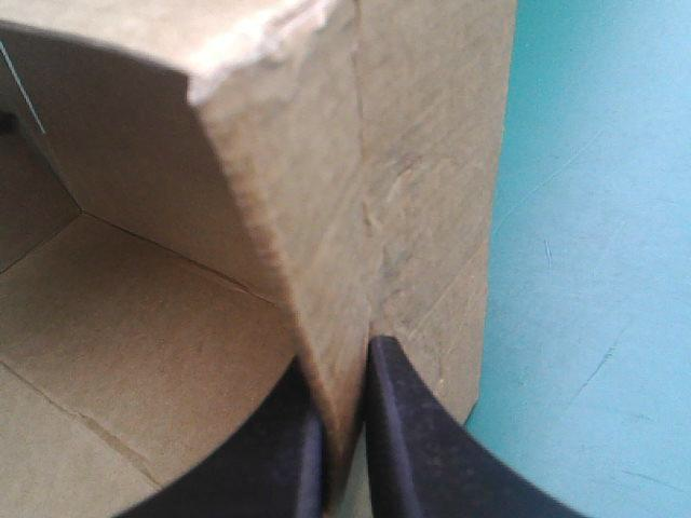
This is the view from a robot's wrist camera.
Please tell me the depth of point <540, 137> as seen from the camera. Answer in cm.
27.4 centimeters
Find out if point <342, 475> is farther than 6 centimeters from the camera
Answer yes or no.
Yes
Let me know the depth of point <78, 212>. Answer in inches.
10.7 inches
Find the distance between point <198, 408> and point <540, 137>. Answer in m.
0.206 meters
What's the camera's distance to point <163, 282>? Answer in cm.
23.7 centimeters
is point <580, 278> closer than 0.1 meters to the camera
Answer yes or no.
No
